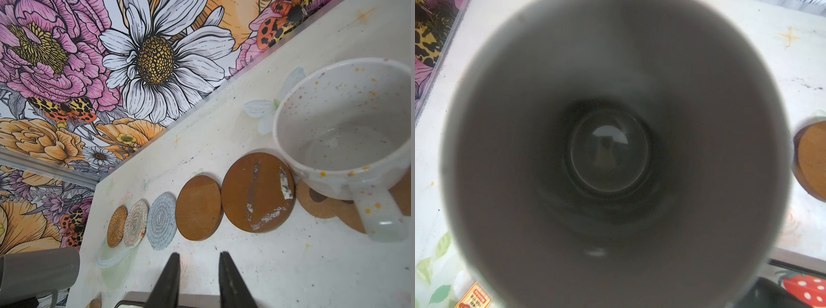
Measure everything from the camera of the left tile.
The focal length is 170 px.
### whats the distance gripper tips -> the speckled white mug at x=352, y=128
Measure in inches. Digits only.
8.5

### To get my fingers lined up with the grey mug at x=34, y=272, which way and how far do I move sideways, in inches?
left 11.4

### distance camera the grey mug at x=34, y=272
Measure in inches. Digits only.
12.0

